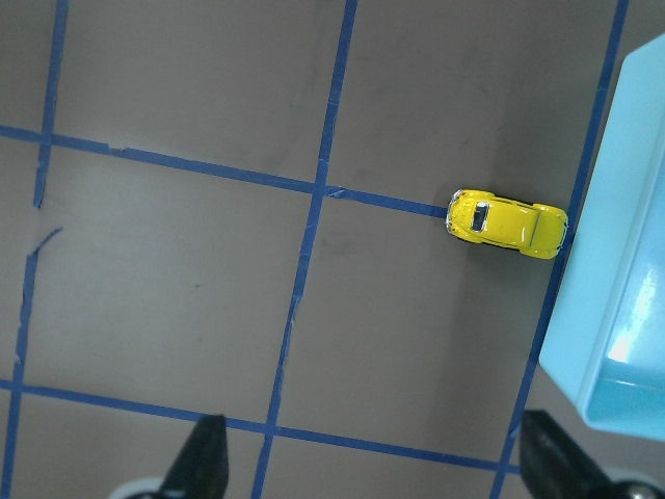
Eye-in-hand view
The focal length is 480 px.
width of the yellow beetle car - 40 mm
longest side of the yellow beetle car - 107 mm
